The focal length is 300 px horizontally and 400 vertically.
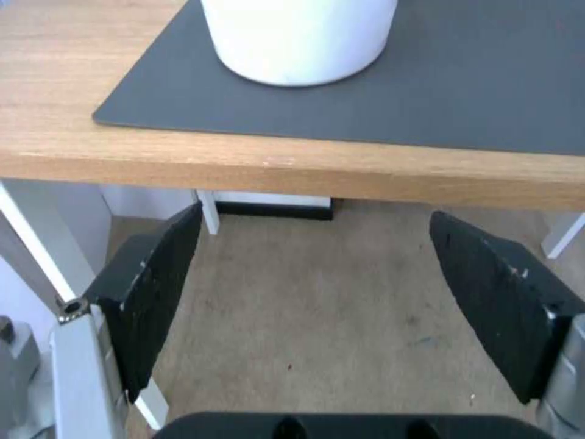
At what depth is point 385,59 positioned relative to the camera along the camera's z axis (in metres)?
0.313

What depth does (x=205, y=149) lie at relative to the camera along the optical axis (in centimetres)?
25.6

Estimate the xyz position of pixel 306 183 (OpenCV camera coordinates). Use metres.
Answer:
(0.014, -0.024, 0.250)

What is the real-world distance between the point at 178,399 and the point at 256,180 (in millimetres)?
798

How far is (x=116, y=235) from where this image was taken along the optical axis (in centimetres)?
126.0

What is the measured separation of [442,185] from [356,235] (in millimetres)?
958

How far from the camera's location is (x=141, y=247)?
0.094 metres

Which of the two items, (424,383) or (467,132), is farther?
(424,383)

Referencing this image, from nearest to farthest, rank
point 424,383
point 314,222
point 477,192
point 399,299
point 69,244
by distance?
point 477,192
point 69,244
point 424,383
point 399,299
point 314,222

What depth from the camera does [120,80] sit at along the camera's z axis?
31.8 centimetres

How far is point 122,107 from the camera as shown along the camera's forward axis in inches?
11.44

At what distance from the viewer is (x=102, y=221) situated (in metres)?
1.231

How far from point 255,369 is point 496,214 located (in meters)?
1.066

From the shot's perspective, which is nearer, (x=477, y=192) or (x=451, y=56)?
(x=477, y=192)

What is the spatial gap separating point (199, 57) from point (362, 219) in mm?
983

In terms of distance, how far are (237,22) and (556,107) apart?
29.1cm

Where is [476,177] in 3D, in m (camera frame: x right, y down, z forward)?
(0.145, -0.027, 0.229)

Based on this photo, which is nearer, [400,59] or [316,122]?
[316,122]

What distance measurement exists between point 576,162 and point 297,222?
102.4 centimetres

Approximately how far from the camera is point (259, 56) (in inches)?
10.84

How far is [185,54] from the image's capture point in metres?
0.342

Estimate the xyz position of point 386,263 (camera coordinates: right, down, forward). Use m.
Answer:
(0.358, 0.114, 1.107)

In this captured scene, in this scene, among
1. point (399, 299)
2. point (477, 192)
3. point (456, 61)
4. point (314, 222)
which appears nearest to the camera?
point (477, 192)
